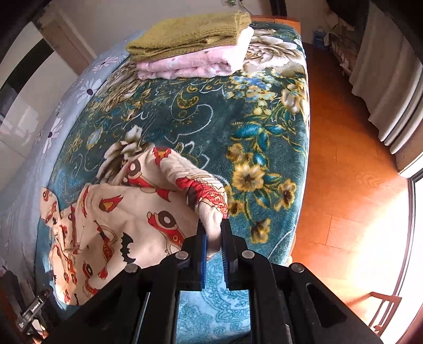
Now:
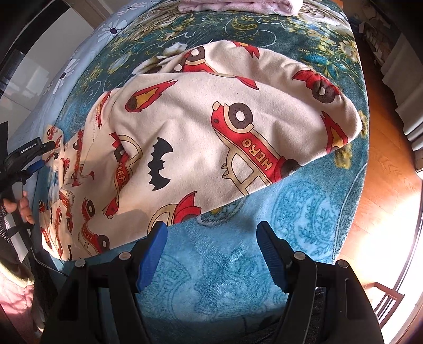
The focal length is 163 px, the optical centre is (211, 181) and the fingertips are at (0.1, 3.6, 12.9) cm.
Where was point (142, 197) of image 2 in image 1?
[121, 268]
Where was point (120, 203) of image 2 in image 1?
[108, 271]
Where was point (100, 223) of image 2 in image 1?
[97, 281]
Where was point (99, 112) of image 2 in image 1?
[83, 205]
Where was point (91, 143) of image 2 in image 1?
[82, 228]
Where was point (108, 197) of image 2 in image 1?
[101, 265]
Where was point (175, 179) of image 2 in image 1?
[138, 258]
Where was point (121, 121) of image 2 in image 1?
[98, 216]
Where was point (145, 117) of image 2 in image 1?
[112, 217]
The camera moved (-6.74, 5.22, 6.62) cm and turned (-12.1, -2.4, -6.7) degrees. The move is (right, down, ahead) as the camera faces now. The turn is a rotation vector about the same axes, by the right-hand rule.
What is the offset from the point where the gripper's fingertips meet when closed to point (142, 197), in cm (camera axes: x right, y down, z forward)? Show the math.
Same point in image 1: (121, 268)
Lens distortion: too large to triangulate
Depth ≈ 14.0 cm
Right of the camera ≈ -6.4 cm
Down from the camera ≈ 1.4 cm
Offset = (right, down, depth) - fingertips = (-6.4, 1.4, 14.0) - (0.1, 3.6, 12.9) = (-6.5, -2.2, 1.1) cm
Between the fingers? no
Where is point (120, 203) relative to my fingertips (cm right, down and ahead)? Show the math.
Same point in image 1: (108, 271)
Lens distortion: too large to triangulate
Depth ≈ 14.2 cm
Right of the camera ≈ -8.9 cm
Down from the camera ≈ 2.1 cm
Offset = (right, down, depth) - fingertips = (-8.9, 2.1, 14.2) - (0.1, 3.6, 12.9) = (-9.0, -1.5, 1.3) cm
Between the fingers? no
